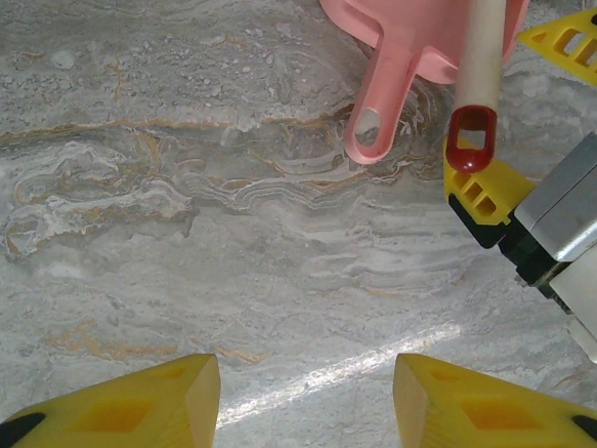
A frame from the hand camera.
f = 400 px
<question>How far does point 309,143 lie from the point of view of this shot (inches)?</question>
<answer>9.9 in</answer>
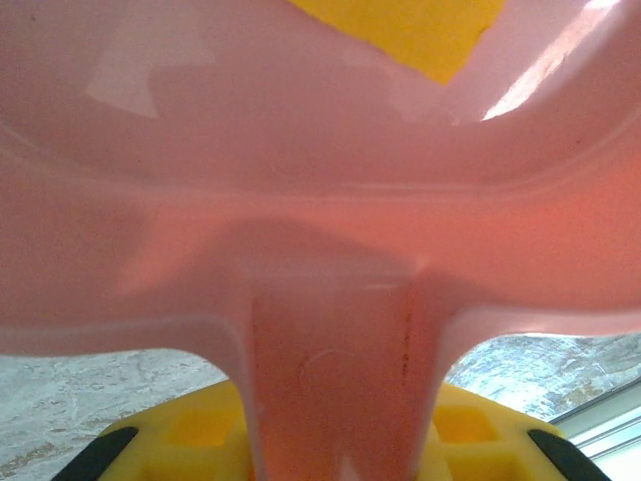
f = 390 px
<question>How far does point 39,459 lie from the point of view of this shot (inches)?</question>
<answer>5.9 in</answer>
